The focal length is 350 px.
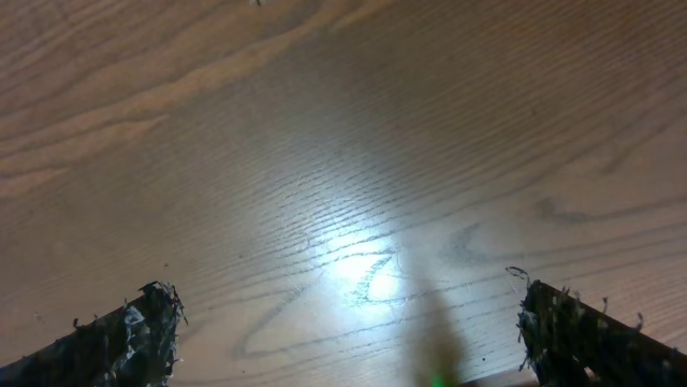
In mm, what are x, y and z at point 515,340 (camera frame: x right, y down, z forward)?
(165, 139, 325)

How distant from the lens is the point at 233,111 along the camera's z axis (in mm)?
264

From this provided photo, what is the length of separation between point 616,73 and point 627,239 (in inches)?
5.34

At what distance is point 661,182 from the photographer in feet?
0.87

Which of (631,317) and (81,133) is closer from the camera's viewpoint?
(81,133)

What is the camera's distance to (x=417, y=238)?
0.29 metres

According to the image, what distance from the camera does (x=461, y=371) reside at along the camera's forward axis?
1.122 ft

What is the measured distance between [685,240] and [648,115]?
115mm

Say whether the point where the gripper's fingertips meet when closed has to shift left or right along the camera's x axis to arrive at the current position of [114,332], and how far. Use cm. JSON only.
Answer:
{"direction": "left", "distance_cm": 4.7}

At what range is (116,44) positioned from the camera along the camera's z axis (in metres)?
0.25

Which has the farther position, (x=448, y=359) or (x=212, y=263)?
(x=448, y=359)

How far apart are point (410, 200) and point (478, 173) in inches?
2.21

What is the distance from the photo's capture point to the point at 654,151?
0.846ft

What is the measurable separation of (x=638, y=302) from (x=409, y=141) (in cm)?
25.3

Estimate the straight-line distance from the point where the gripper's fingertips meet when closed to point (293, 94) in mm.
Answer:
198

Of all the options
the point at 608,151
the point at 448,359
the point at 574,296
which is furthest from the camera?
the point at 448,359

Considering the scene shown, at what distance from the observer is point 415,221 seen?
0.29m

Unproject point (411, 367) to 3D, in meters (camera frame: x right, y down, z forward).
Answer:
(0.071, 0.173, 0.344)

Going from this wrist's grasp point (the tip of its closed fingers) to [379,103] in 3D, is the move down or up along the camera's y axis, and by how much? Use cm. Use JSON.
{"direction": "up", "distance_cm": 10.0}

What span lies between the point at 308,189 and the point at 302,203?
0.045ft

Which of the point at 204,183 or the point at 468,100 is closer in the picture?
the point at 468,100

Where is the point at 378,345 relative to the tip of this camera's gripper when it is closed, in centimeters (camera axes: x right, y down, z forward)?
(3.7, 11.4, 24.1)

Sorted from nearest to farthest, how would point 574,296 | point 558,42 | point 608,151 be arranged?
1. point 558,42
2. point 608,151
3. point 574,296

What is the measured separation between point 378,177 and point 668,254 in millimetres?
250

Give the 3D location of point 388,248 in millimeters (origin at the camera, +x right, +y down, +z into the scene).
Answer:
(41, 49, 299)

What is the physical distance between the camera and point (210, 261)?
0.31m

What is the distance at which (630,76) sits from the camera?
0.792ft
